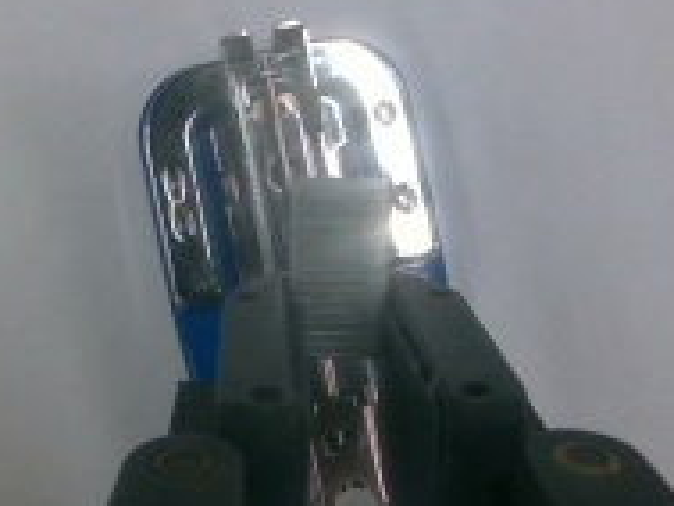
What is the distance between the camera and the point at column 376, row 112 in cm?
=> about 15.7 cm
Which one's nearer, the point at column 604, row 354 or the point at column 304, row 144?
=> the point at column 304, row 144
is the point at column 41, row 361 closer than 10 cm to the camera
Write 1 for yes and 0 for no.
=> 0
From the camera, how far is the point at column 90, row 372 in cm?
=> about 16.4 cm
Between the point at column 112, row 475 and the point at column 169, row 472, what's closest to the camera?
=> the point at column 169, row 472
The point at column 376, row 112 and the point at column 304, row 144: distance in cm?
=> about 2.3 cm
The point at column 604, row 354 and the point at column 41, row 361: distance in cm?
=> about 12.2 cm
